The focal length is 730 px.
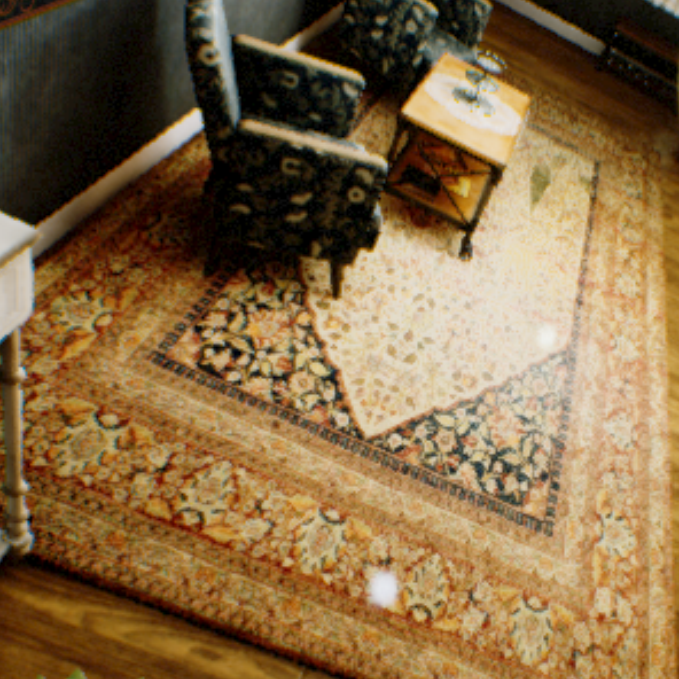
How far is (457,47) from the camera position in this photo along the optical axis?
6224 mm

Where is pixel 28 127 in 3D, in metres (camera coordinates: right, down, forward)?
(-1.20, -0.81, 3.41)

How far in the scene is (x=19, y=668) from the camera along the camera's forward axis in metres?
2.42

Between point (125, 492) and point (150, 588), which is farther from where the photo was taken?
point (125, 492)

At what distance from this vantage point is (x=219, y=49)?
3.30m

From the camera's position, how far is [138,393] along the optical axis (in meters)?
3.35

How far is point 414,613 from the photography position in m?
2.85

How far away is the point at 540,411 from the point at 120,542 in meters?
2.30

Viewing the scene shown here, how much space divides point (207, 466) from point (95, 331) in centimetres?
86

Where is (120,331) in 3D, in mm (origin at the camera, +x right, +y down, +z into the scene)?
(-947, -1, 3594)

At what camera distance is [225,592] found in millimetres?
2728

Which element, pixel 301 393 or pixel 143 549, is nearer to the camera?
pixel 143 549

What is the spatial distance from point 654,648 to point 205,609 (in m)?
1.97

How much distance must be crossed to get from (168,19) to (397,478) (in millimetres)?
2604

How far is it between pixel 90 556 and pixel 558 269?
3772mm

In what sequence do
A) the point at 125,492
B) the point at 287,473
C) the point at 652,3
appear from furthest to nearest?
the point at 652,3 → the point at 287,473 → the point at 125,492

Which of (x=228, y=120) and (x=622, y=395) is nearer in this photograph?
(x=228, y=120)

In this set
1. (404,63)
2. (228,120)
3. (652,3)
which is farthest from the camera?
(652,3)

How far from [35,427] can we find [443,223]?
10.1 feet

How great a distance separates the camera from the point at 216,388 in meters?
3.50

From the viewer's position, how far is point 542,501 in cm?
351

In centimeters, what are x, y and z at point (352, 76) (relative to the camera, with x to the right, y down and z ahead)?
(11, -137, 424)

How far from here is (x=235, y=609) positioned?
269 centimetres
